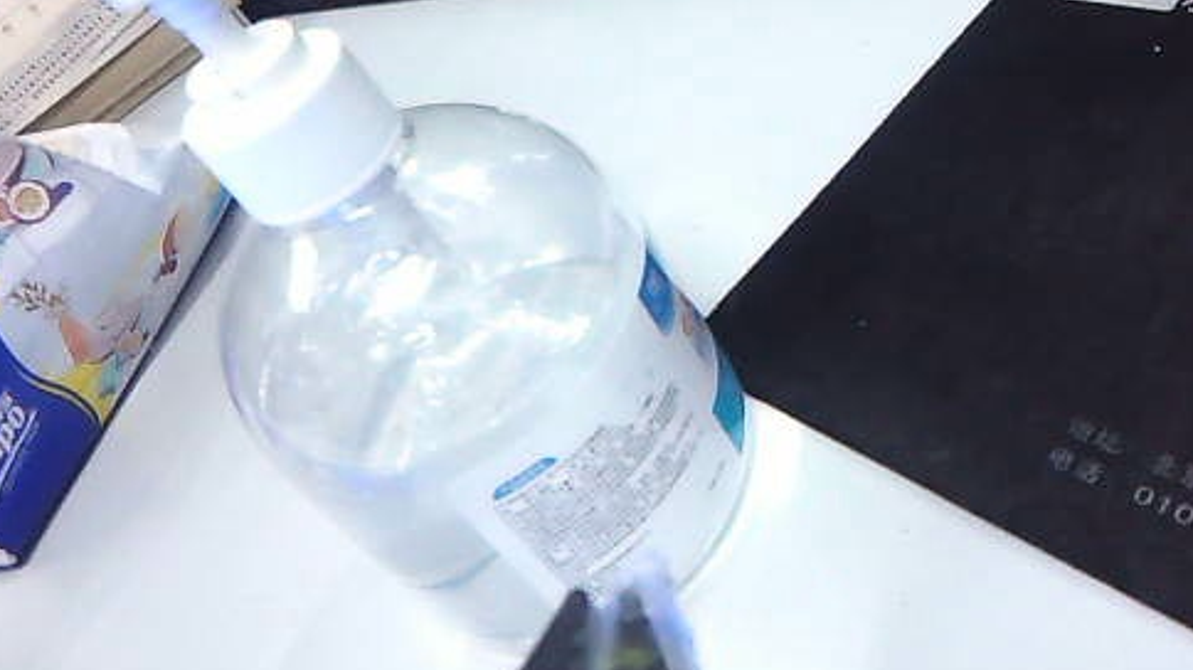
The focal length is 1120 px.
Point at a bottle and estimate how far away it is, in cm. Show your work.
Position in the image: (464, 353)
Endpoints: (222, 343), (534, 123)
Apparent size = √((534 - 222)² + (343 - 123)²) = 382 px
Real size ≈ 6.9 cm
Distance = focal length · real size / apparent size = 1120 · 6.9 / 382 = 20.2 cm
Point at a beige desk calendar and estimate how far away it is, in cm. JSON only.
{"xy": [48, 57], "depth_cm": 51.0}
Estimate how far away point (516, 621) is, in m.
0.226
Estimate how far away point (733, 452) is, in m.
0.240
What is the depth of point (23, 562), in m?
0.320
